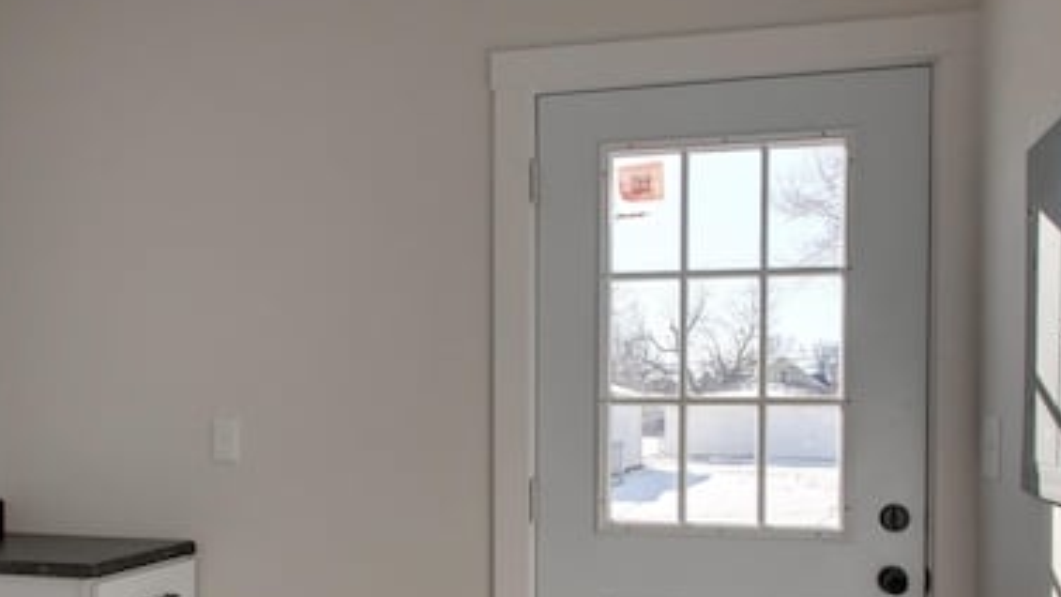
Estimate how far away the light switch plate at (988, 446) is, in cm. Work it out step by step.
Endpoints: (990, 413), (990, 479)
True span: about 14.6 cm
Apparent span = 479 - 413 = 66 px
Focal length: about 930 px
Depth = focal length * true span / apparent span = 930 * 14.6 / 66 = 205.7 cm
